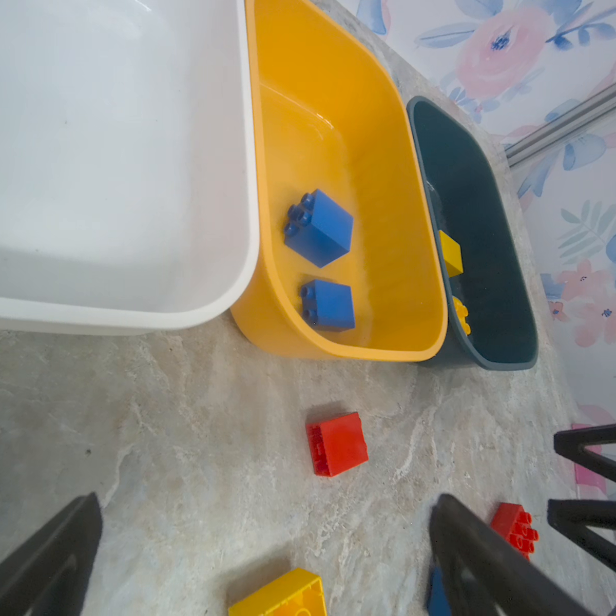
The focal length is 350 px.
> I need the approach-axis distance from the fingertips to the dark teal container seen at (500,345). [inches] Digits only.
9.6
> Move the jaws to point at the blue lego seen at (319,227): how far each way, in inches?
right 1.6, up 1.2
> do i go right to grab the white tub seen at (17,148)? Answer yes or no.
no
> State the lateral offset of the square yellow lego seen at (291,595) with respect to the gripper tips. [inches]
right 0.6
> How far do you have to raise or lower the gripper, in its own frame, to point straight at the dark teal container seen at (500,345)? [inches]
down 3.9
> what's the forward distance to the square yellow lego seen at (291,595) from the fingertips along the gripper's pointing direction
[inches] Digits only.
1.4
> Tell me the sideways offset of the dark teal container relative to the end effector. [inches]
right 9.8
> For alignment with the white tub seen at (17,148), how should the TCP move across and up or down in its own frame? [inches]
left 4.8, up 3.2
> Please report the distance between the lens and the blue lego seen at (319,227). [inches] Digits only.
9.5
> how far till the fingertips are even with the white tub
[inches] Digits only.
5.2
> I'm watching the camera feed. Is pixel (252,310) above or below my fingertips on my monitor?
above
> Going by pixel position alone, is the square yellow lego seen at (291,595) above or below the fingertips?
below
